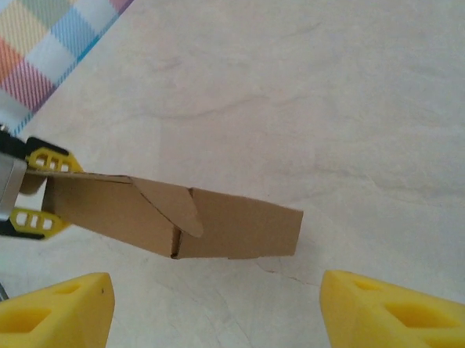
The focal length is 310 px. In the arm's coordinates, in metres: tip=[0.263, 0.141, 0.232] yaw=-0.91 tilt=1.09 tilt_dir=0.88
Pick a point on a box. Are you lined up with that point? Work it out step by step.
Box: pixel (173, 221)
Going straight down, the gripper lands at: (313, 343)
Offset right in the image ≈ -0.031 m
Offset up in the image ≈ 0.038 m
Image right, in the arm's axes = (cos(yaw), sin(yaw)) = (cos(-0.91), sin(-0.91)) = (0.614, -0.790)
Image up, in the arm's axes = (-sin(yaw), cos(yaw)) = (0.790, 0.614)
Move = offset right * image right + offset up * image up = -0.031 * (0.614, -0.790) + 0.038 * (0.790, 0.614) = (0.011, 0.048) m
New position = tip + move = (0.263, 0.141) + (0.011, 0.048) = (0.274, 0.189) m
Length of the move = sqrt(0.011^2 + 0.048^2) = 0.049 m
Lined up (within 0.02 m)? 0.049 >= 0.02, so no
